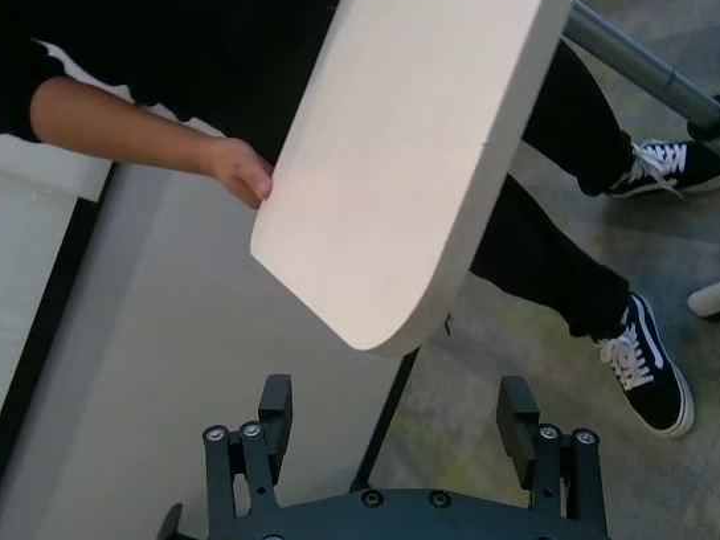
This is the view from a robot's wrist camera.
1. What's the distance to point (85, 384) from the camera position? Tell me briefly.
Somewhere near 1.33 metres.
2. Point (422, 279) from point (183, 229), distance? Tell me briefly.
Looks like 1.22 metres.
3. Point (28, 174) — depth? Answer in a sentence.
It's roughly 1.17 metres from the lens.
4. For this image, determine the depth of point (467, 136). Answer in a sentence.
That's 0.24 metres.
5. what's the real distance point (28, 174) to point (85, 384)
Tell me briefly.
Looks like 0.54 metres.
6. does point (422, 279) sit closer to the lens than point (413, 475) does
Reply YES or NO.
YES
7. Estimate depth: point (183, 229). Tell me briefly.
1.34 metres or so.
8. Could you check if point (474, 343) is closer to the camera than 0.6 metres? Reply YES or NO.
NO
